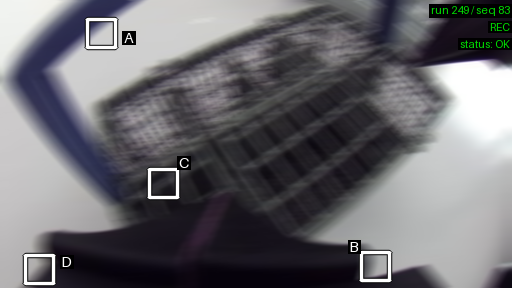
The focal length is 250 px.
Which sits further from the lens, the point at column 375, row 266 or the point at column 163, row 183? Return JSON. {"value": "point at column 375, row 266"}
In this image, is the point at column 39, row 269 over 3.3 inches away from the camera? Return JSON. {"value": true}
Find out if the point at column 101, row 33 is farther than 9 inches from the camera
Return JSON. {"value": true}
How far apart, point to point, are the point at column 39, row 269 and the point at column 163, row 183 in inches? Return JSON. {"value_in": 9.7}
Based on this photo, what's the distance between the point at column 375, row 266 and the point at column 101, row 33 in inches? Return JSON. {"value_in": 23.6}
